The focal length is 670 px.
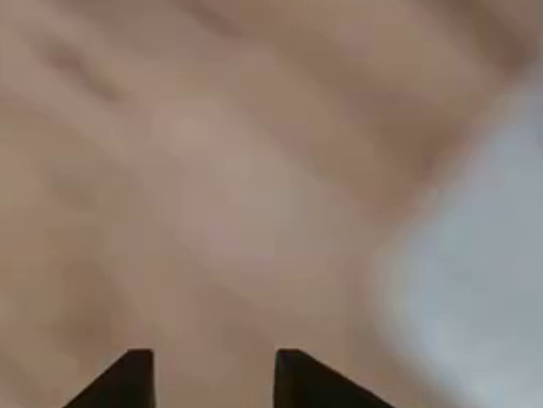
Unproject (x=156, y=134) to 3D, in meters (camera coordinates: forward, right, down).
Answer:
(0.241, -0.042, -0.025)

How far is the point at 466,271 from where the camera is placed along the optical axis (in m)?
0.234

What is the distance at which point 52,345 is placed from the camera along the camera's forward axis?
0.228 meters

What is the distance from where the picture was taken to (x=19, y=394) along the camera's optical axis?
8.83 inches

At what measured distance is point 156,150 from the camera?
0.240 metres

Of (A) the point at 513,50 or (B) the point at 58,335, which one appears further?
(A) the point at 513,50

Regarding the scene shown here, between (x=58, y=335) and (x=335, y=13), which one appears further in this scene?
(x=335, y=13)

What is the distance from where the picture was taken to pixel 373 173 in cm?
24.2

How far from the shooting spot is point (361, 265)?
23.7cm

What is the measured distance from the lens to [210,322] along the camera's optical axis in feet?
0.759

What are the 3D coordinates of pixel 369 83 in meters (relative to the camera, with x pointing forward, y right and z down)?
(0.247, 0.033, -0.041)

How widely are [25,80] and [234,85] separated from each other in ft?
0.255

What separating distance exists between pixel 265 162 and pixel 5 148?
0.096 metres

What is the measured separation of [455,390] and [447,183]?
69 millimetres

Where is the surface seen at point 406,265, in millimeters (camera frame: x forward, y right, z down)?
(236, 44, 21)

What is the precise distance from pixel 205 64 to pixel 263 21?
0.025 metres

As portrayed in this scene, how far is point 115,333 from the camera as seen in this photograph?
0.753ft

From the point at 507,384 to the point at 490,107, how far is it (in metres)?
0.093

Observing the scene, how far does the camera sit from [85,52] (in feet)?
0.805

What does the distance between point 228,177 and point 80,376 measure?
0.289 feet
